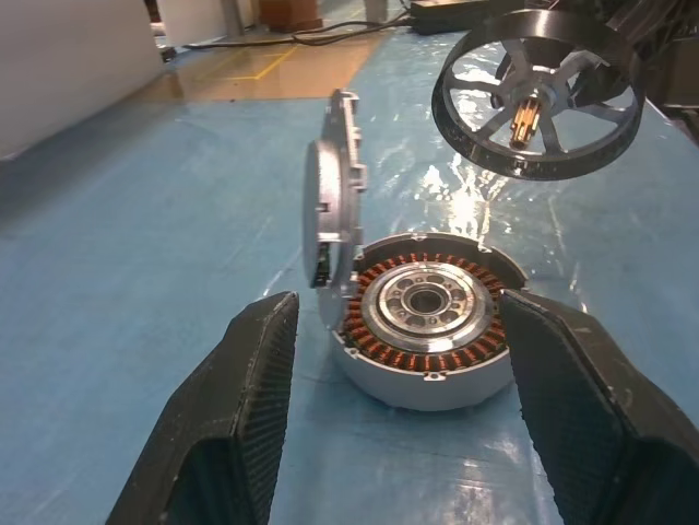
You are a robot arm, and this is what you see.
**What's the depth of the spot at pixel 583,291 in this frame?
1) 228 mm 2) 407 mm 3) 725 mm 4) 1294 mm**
1)

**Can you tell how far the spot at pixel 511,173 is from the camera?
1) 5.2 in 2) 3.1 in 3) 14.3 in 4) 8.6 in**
4)

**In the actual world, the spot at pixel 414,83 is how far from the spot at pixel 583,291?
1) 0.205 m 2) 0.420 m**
2)

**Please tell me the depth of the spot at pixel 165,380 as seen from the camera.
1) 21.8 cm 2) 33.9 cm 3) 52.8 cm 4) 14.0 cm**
1)

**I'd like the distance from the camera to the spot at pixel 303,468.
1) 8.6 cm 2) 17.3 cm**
2)

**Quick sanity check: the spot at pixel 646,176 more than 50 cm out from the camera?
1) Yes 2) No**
2)

